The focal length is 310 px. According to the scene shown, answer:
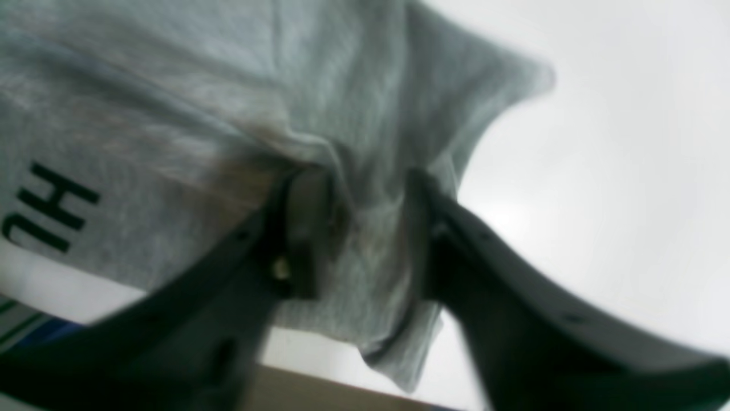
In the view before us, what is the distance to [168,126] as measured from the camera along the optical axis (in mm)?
125

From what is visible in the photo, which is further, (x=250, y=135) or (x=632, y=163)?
(x=632, y=163)

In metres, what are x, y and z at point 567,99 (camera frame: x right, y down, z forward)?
(0.111, -0.058, 0.171)

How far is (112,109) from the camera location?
121 mm

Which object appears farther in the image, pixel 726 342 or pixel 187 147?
pixel 726 342

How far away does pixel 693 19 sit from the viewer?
168 millimetres

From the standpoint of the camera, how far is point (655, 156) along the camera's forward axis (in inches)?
7.15

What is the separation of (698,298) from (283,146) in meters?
0.276

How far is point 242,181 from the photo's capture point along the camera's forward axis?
0.430 ft

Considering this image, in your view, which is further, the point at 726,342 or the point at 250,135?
the point at 726,342

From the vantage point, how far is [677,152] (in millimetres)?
182

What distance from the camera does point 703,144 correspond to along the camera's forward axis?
7.22 inches

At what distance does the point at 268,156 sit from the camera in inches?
5.15

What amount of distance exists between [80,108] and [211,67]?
0.173 ft

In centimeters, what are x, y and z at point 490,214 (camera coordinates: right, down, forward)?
(7.1, 0.5, 17.7)

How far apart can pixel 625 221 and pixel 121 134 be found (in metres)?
0.264

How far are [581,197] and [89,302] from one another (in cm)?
26.2

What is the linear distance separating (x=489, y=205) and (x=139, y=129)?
0.171 m

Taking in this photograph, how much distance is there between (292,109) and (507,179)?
122 mm

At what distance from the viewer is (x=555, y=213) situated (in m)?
0.181

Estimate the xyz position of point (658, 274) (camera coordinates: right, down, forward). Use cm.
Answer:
(18.5, 4.3, 19.5)
